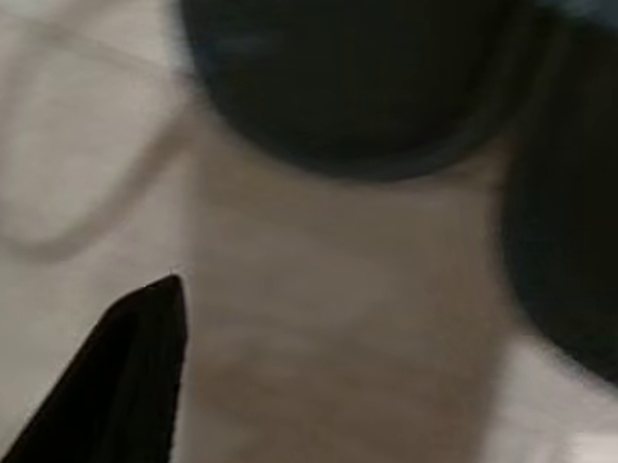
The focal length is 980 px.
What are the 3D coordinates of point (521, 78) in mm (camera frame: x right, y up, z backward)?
(41, 29, -188)

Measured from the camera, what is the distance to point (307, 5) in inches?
7.62

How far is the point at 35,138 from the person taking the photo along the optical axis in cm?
23.2

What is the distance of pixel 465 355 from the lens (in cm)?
22.0

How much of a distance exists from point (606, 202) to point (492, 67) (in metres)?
0.033

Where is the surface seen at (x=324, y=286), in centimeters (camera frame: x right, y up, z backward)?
(0.4, -1.3, -22.4)

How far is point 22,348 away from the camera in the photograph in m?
0.258

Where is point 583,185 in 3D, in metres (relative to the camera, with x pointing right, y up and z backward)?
(0.052, 0.009, -0.184)

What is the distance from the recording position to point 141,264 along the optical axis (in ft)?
0.774

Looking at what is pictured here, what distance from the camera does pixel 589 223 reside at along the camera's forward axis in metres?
0.186

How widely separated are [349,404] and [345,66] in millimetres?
83

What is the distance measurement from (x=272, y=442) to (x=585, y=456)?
3.07 inches

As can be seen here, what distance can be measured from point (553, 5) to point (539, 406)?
0.091m

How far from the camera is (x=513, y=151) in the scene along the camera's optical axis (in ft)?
0.637

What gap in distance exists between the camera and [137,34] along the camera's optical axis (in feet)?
0.703

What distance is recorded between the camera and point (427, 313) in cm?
21.9
